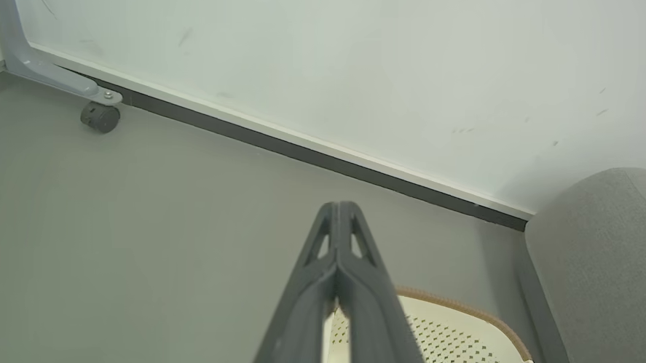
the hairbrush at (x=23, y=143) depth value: not in frame
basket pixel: (x=481, y=361)
